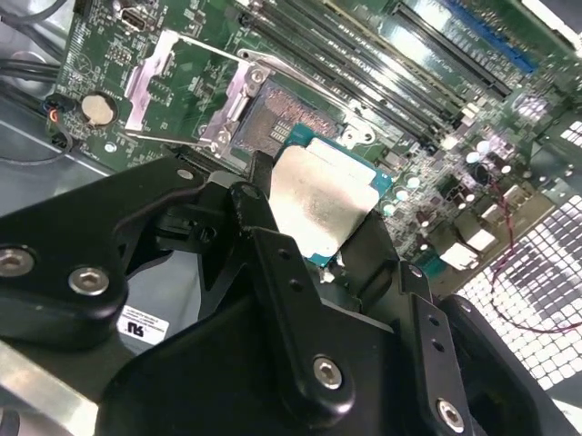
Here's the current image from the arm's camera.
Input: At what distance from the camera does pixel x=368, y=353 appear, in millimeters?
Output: 81
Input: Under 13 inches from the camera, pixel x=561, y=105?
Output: yes
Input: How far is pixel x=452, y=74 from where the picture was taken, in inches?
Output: 8.6
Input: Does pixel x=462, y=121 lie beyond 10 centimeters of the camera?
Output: yes
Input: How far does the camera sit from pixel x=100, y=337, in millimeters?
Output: 60
